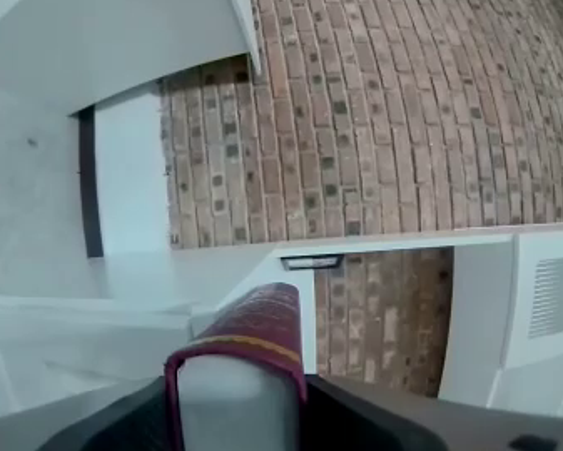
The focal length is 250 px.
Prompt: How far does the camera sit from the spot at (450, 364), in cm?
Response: approximately 66.5 cm

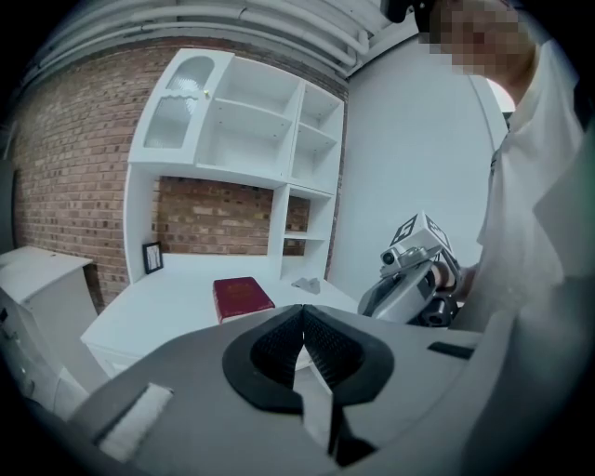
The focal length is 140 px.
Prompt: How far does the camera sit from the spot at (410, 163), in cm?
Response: approximately 64.2 cm

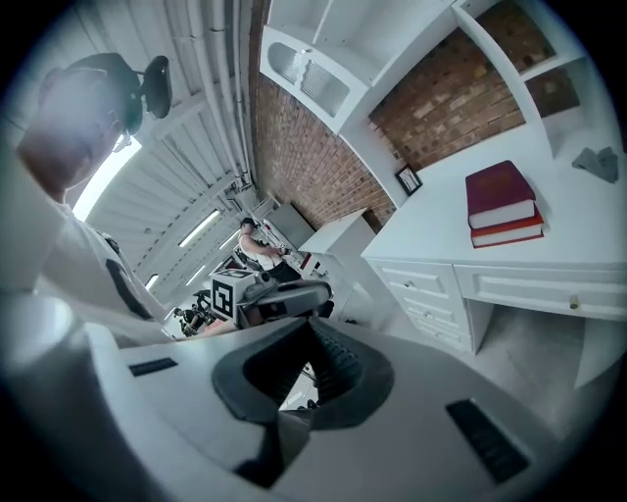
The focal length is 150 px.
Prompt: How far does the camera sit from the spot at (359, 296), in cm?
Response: approximately 159.0 cm

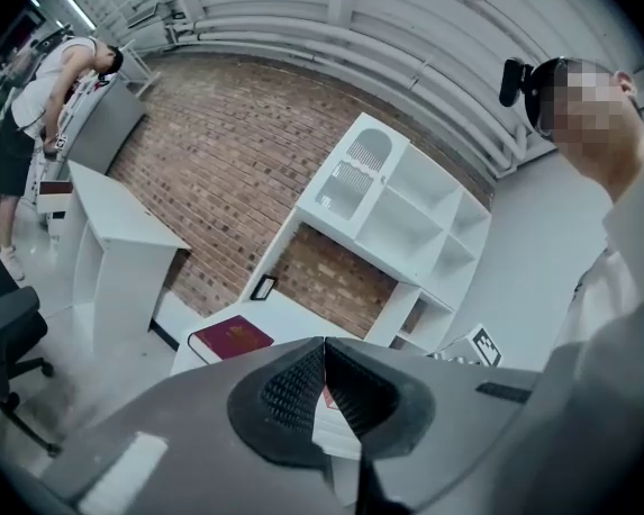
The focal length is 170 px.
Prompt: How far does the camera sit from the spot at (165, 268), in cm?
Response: approximately 83.4 cm

